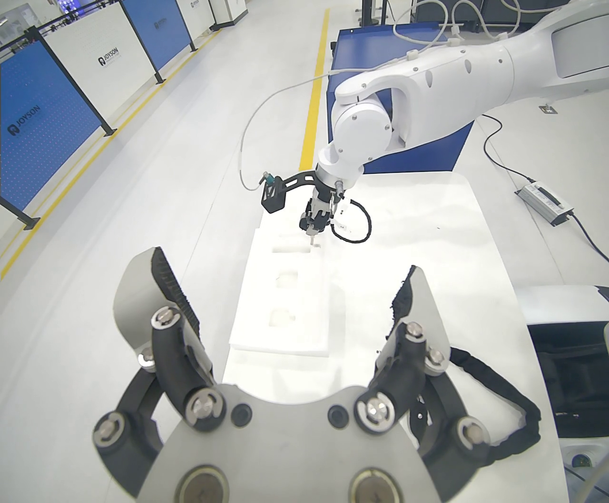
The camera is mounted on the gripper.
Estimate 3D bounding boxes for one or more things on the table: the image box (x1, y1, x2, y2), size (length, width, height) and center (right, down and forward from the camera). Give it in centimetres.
- white foam tray: [229, 228, 329, 356]; [29.9, 18.9, 4.1]; [-4.3, 7.8, 52.4] cm

